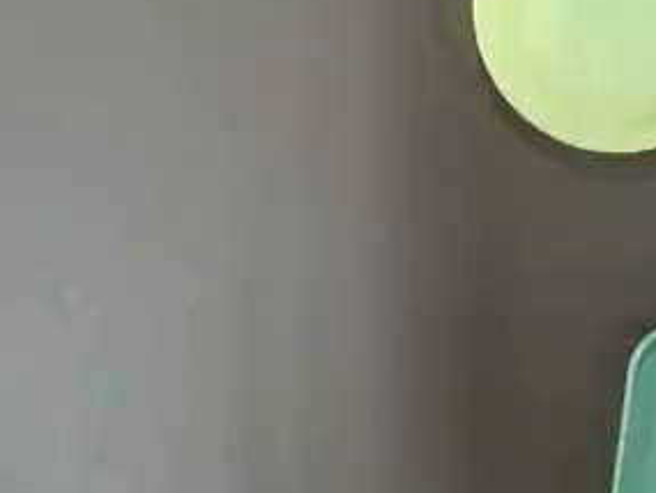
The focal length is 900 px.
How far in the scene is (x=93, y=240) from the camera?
1.844ft

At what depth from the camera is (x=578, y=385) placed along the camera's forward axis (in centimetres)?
58.6

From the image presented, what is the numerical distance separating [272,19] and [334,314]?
18.9cm

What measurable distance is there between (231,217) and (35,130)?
0.132 meters

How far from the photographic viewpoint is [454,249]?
1.880ft

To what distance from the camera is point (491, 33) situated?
55.0 cm

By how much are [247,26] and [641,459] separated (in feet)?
1.250

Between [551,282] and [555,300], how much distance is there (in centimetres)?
1.3

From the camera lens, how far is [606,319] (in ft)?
1.910

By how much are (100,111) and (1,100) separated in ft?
0.199

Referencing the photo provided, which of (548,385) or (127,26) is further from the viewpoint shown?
(548,385)

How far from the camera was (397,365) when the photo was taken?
57.9 cm

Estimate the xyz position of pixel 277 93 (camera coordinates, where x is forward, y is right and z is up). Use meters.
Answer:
(0.558, -0.031, 0.095)

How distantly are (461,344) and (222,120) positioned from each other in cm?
20.9

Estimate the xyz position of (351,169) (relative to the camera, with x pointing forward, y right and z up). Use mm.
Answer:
(565, 15, 49)

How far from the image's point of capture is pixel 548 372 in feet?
1.916

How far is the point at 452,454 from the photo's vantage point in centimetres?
58.7

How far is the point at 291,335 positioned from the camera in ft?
1.883

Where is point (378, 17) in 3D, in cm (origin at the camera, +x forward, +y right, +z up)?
(55.6, 3.1, 14.2)
